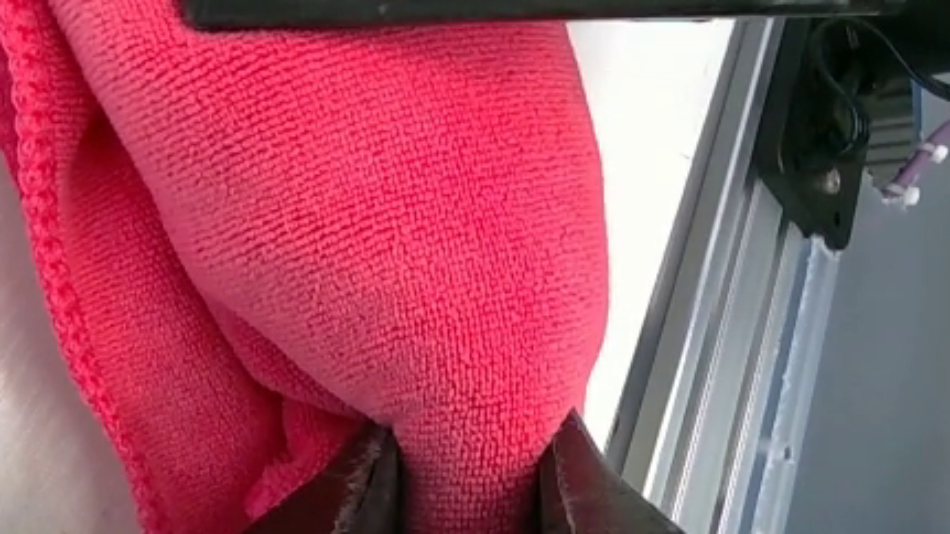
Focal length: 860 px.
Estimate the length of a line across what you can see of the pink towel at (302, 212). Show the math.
Actual size ≈ 8.5 cm
Edges: (48, 300), (588, 115)
Apparent size = √((588 − 48)² + (300 − 115)²) = 571 px
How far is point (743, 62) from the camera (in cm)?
31.3
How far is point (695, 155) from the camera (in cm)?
28.8
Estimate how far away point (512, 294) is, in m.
0.119
